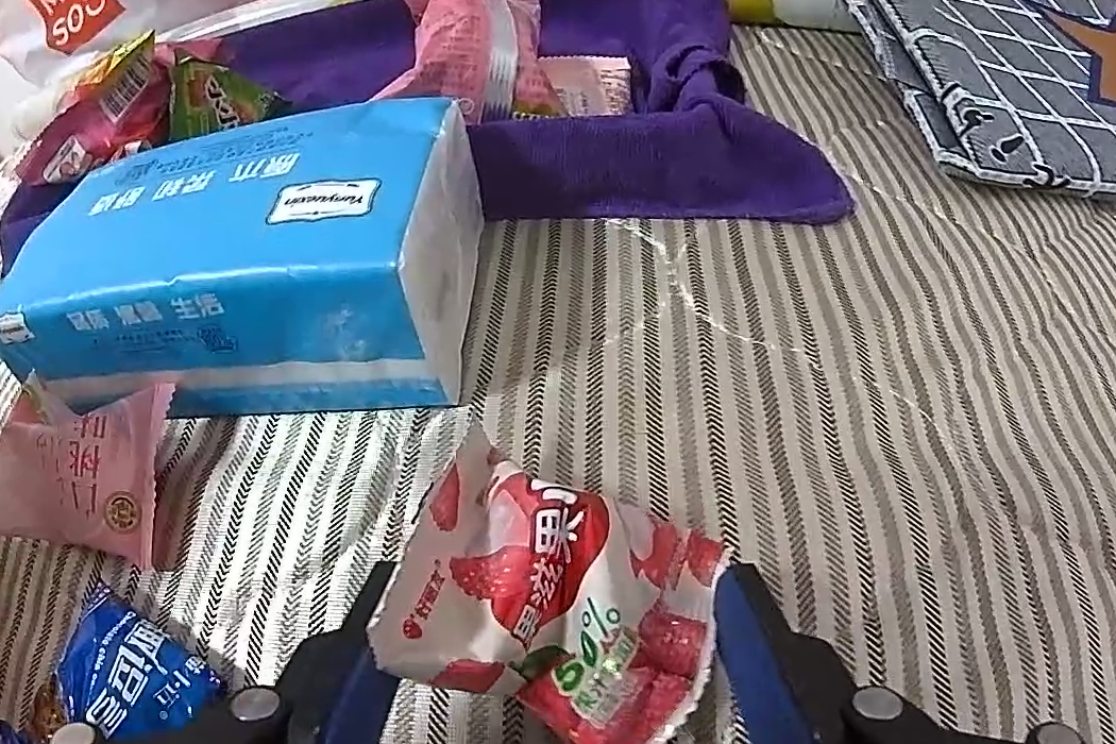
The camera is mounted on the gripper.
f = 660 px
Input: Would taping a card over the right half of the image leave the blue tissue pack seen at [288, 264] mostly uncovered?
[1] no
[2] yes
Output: [2] yes
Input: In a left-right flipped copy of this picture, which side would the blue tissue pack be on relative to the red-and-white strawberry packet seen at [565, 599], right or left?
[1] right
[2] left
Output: [1] right
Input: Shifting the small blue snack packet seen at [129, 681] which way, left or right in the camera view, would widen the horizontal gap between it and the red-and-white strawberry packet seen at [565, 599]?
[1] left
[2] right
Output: [1] left
